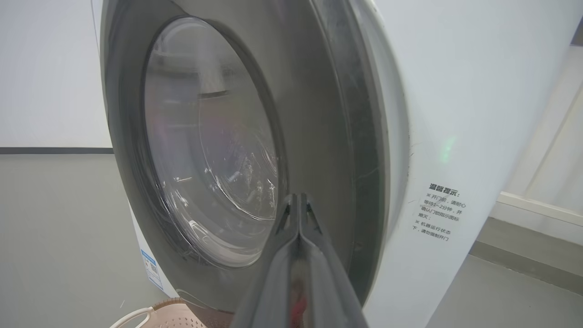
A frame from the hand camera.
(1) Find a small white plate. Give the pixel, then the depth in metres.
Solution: not visible
